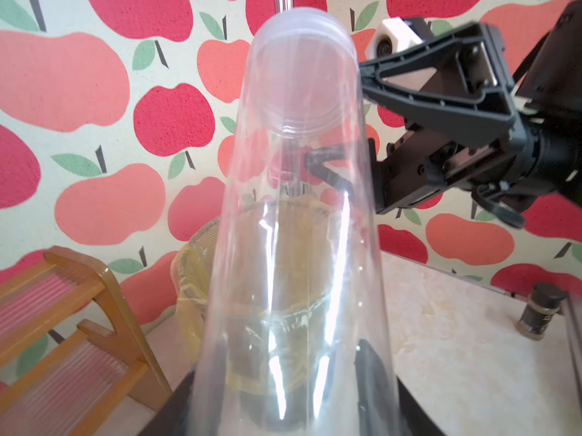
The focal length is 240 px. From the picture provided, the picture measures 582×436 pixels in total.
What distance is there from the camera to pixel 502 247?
0.601 m

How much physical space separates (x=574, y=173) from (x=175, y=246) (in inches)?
24.99

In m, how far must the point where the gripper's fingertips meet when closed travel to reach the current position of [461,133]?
0.122

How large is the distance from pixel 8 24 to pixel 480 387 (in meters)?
0.870

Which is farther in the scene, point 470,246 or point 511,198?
point 470,246

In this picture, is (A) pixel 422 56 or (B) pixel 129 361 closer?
(A) pixel 422 56

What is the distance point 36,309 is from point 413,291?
654 millimetres

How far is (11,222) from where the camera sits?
0.359 metres

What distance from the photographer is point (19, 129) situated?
347 millimetres

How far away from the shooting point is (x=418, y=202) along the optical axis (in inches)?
7.34

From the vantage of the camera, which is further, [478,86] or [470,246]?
[470,246]

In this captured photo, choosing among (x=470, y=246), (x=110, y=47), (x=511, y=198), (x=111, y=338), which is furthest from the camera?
(x=470, y=246)

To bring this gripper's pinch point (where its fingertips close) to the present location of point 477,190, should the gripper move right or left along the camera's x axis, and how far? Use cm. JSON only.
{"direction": "right", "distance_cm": 11.7}

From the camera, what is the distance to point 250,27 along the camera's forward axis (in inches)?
24.64

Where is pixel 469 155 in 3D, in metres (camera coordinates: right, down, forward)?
(0.103, -0.034, 0.140)

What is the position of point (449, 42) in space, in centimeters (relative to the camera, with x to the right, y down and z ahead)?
(7.7, -8.0, 11.7)

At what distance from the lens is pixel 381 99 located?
10.9cm

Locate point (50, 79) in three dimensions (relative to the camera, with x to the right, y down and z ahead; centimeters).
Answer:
(-36.4, -19.7, 36.2)

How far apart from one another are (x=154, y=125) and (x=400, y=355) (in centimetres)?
64.7

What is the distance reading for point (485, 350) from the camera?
467mm

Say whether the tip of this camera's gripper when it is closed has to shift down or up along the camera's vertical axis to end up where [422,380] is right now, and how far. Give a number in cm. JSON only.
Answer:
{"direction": "down", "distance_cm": 21.6}

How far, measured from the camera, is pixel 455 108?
10.9cm

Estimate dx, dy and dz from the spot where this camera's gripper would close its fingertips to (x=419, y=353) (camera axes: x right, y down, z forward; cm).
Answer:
(24.5, 19.2, 37.4)

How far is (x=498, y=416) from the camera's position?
0.382 metres

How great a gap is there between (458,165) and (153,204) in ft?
1.799

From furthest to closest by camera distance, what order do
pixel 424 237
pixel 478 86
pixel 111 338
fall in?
pixel 424 237 > pixel 111 338 > pixel 478 86

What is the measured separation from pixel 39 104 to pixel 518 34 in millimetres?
808
